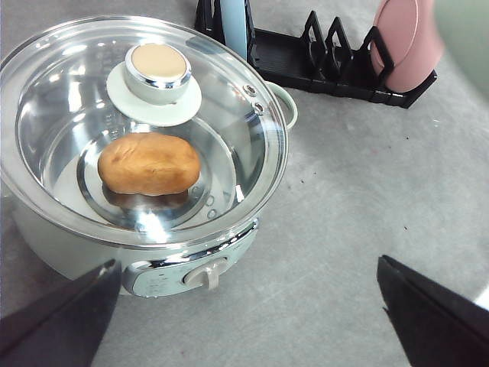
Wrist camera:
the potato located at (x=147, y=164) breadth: 60 millimetres
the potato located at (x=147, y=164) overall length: 92 millimetres
